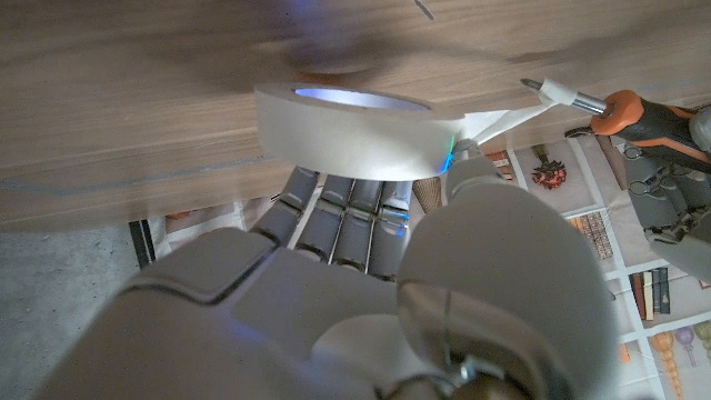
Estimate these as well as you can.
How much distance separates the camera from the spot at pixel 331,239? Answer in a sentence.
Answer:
Judging by eye, the spot at pixel 331,239 is 0.122 m from the camera.
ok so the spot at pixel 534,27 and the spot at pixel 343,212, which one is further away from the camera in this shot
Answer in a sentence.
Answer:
In this photo, of the spot at pixel 534,27 and the spot at pixel 343,212, the more distant one is the spot at pixel 534,27.
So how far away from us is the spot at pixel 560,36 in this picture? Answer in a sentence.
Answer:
The spot at pixel 560,36 is at a depth of 0.196 m.
